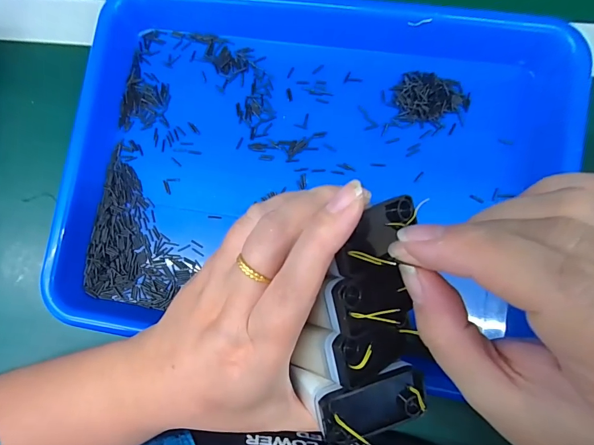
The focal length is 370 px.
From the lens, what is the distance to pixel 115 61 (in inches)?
10.79

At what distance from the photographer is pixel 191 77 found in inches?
11.29

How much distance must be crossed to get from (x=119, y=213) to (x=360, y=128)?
187 millimetres

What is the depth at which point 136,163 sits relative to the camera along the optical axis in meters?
0.273

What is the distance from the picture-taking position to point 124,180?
0.270 metres

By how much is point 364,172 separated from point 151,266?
0.168 m

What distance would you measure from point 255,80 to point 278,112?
32 mm

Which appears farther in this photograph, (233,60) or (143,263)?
(233,60)

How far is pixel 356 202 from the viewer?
131mm

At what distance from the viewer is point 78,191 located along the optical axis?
0.816ft

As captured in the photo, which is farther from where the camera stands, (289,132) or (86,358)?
(289,132)

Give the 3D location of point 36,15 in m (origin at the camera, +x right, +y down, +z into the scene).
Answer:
(-0.218, -0.171, 0.302)

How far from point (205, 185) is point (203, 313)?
0.439 feet

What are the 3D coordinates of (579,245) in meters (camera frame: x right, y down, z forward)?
(0.073, 0.007, 0.106)

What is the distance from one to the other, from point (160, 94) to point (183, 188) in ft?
0.249

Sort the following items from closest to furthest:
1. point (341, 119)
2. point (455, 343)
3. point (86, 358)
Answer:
point (455, 343)
point (86, 358)
point (341, 119)

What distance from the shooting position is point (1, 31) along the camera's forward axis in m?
0.293

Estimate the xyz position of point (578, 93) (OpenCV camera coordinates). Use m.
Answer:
(0.176, -0.080, 0.266)

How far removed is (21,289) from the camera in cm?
26.3

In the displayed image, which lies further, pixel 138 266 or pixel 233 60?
pixel 233 60

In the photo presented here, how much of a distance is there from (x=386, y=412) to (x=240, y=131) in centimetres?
20.9

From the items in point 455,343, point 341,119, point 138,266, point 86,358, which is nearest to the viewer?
point 455,343

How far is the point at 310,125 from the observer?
0.283m
